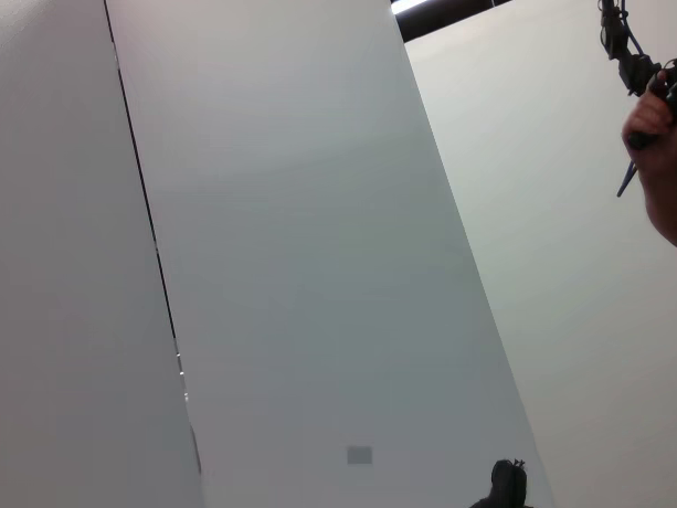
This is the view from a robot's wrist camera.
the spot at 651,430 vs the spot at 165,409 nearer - the spot at 165,409
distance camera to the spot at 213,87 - 0.98m
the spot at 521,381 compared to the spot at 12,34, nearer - the spot at 12,34
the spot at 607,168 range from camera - 2.14m
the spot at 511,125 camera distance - 2.27m
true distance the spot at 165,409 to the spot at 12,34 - 0.48m
